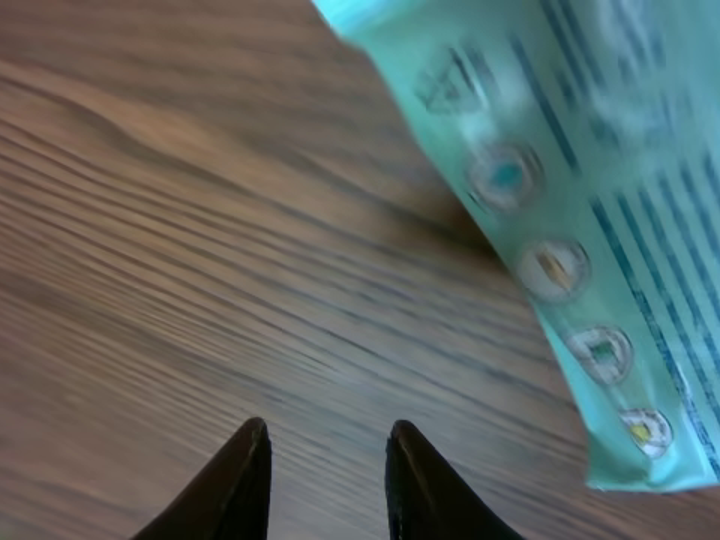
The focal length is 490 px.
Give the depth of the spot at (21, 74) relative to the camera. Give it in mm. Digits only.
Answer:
132
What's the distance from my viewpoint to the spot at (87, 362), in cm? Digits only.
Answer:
16.9
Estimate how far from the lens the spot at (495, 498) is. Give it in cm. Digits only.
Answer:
14.1
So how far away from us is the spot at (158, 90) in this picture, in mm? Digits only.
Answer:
123
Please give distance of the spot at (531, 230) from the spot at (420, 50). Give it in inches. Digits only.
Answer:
1.6
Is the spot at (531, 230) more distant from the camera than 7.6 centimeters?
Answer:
Yes
